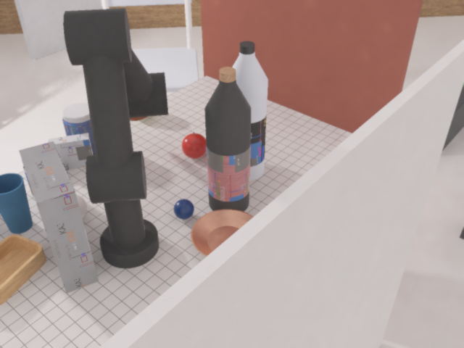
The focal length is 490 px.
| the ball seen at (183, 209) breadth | 41 mm |
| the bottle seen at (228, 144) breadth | 84 mm |
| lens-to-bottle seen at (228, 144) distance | 916 mm |
